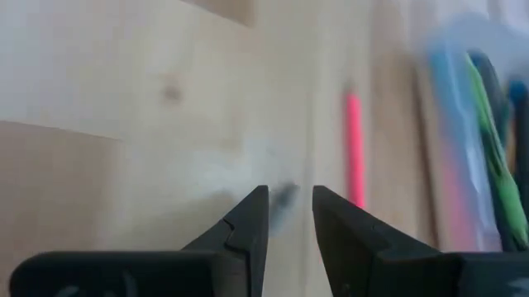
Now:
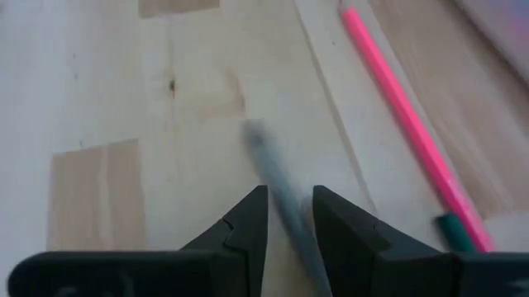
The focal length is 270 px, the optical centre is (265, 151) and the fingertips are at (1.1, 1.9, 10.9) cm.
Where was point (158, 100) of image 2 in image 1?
[153, 105]
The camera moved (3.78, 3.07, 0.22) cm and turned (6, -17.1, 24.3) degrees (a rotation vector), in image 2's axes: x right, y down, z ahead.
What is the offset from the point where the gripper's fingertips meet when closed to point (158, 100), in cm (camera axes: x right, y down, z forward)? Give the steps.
In image 1: (153, 105)
Lens distortion: small
With the camera's turn undone = (153, 105) rotated by (-6, 17.1, -24.3) degrees = (235, 165)
Disparity in x = 235 − 158 = 77 px
Pixels from centre = 235 − 265 = -30 px
Depth = (focal length × move right − pixels from centre × move ahead) ÷ disparity = (270 × 3.78 − (-30) × 0.22) ÷ 77 = (1020.6 − (-6.6)) ÷ 77 = 1027.2 ÷ 77 = 13.3 cm
Right of the camera = (x − centre x) × depth ÷ focal length = (158 − 265) × 13.3 ÷ 270 = -5.3 cm
Down from the camera = (y − centre y) × depth ÷ focal length = (100 − 151) × 13.3 ÷ 270 = -2.5 cm
From the fingertips = (right, down, depth) − fingertips = (-5.3, -2.5, 13.3) − (1.1, 1.9, 10.9) = (-6.4, -4.4, 2.4) cm
Between the fingers? no
